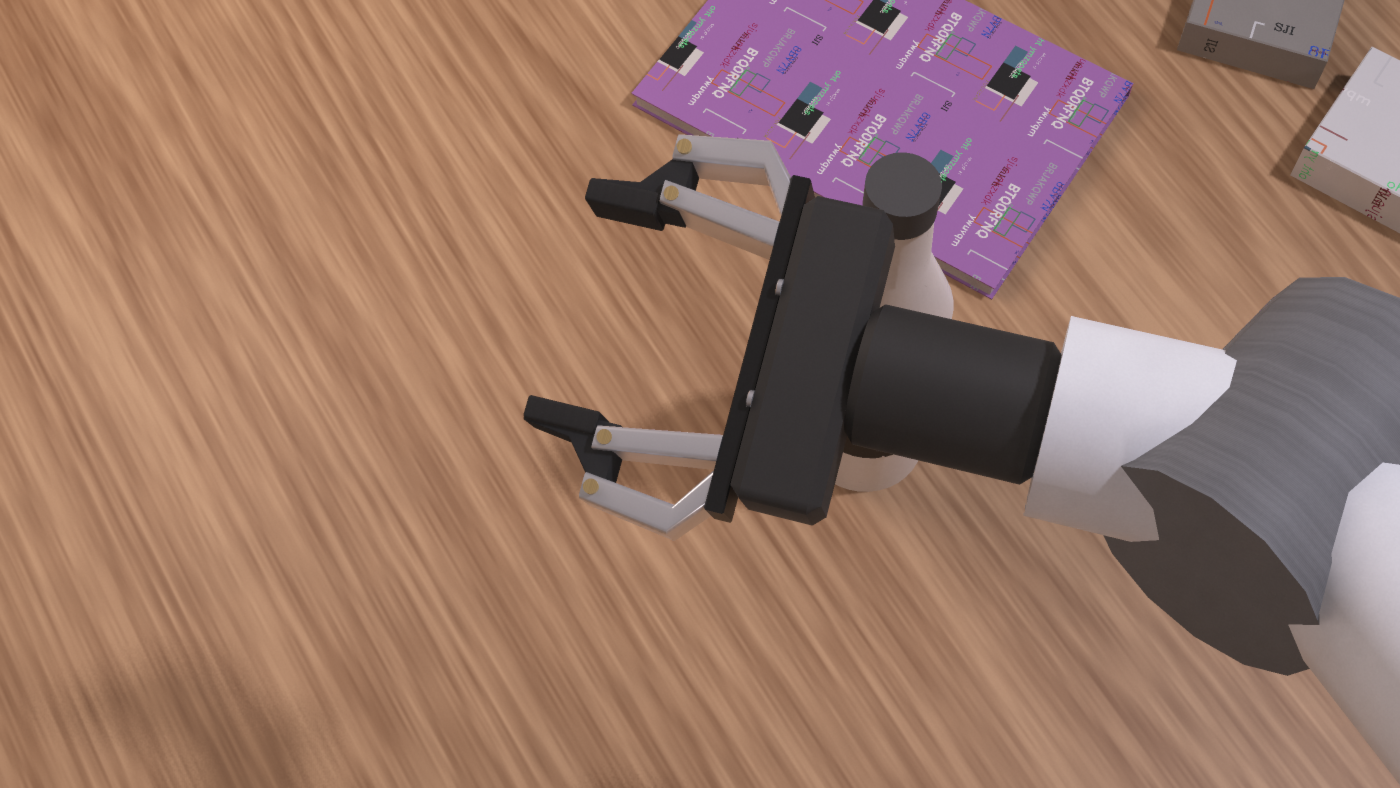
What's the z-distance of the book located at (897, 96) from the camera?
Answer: approximately 990mm
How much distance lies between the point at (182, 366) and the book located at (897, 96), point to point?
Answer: approximately 410mm
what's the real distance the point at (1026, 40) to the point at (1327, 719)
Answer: approximately 402mm
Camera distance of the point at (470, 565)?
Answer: approximately 882mm
